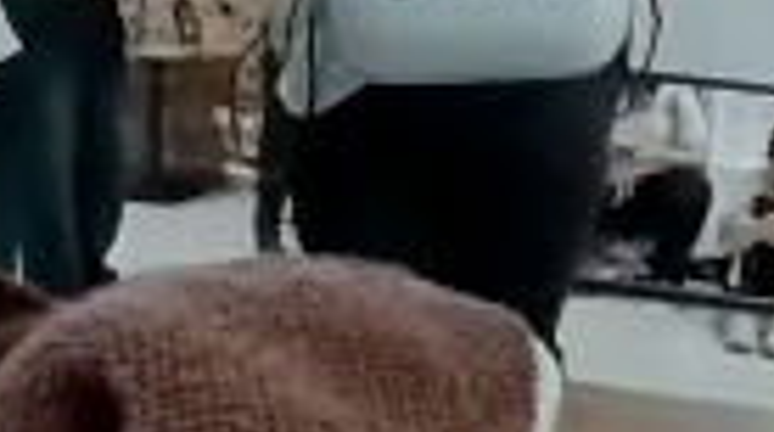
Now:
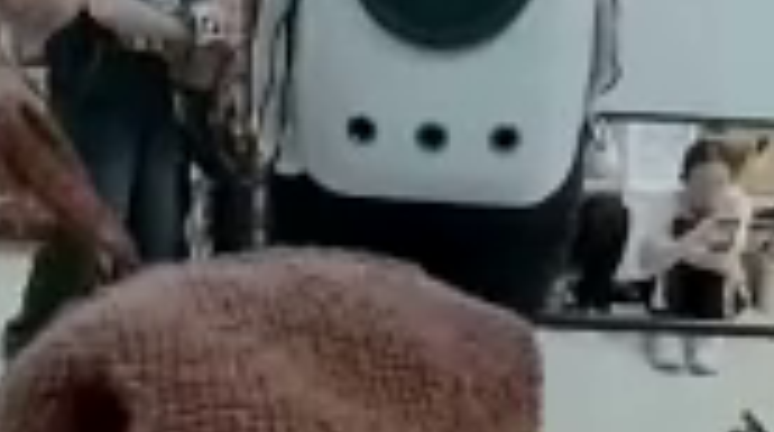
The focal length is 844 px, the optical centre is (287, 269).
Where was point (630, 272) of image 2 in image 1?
[708, 248]
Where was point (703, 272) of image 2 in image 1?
out of view
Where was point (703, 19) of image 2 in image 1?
out of view
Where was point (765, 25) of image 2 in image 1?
out of view
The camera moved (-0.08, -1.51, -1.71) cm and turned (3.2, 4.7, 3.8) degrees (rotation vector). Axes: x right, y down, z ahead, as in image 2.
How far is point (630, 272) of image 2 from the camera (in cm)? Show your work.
Same point in image 1: (708, 248)
Lens distortion: too large to triangulate
Estimated depth ≈ 298.2 cm
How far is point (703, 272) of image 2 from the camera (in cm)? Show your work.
Same point in image 1: out of view, so can't triangulate
Estimated depth ≈ 262.6 cm
